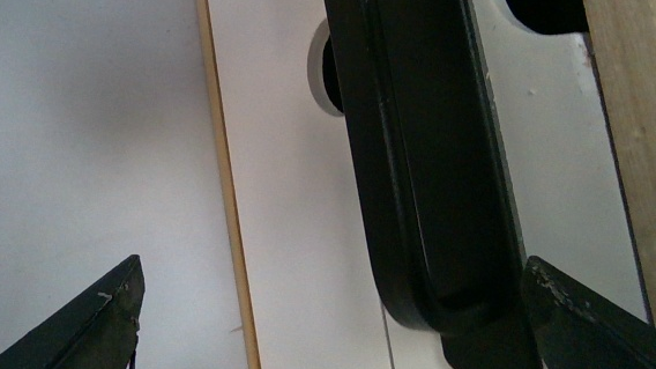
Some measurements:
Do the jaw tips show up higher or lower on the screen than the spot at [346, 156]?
In the photo, the jaw tips appear lower than the spot at [346, 156].
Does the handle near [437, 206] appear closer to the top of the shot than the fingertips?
Yes.
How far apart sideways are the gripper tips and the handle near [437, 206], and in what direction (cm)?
For the handle near [437, 206]: 2.9 cm right.
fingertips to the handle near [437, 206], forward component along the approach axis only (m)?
0.017 m from the fingertips.
